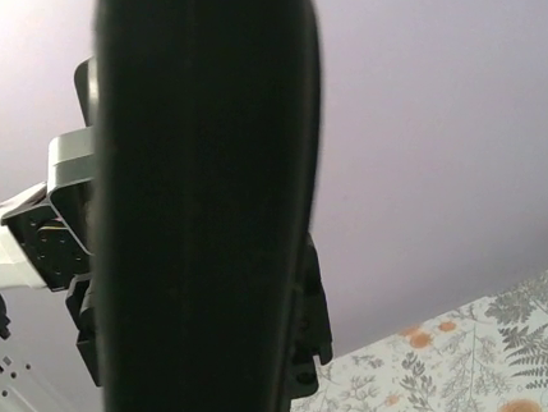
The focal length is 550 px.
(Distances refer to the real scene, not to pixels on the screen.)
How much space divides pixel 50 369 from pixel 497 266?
0.701 m

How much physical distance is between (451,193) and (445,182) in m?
0.019

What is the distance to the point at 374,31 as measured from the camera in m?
0.709

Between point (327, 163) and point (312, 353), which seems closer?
point (312, 353)

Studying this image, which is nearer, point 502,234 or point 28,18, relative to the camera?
point 28,18

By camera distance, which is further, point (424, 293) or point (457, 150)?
point (424, 293)

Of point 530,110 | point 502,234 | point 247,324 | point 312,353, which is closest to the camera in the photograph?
point 247,324

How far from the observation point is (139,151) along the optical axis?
0.159 feet

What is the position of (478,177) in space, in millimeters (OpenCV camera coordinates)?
(269, -36, 788)

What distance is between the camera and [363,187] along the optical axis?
2.550 ft

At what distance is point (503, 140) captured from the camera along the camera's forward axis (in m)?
0.773

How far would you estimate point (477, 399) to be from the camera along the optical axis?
63.4 centimetres

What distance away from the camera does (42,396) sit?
0.487m

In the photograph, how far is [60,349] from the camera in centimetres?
82.3

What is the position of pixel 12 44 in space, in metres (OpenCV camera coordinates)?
(-0.328, -0.204, 0.660)

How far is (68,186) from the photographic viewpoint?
291 mm

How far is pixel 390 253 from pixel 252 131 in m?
0.786

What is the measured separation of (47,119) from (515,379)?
64.3cm

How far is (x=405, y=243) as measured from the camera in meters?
0.812

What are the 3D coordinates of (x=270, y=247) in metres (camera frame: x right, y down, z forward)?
(-0.001, 0.004, 0.053)

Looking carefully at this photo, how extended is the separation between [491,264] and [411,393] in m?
0.253

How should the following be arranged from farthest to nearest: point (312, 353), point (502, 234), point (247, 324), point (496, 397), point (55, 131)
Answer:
point (502, 234) > point (55, 131) > point (496, 397) > point (312, 353) > point (247, 324)
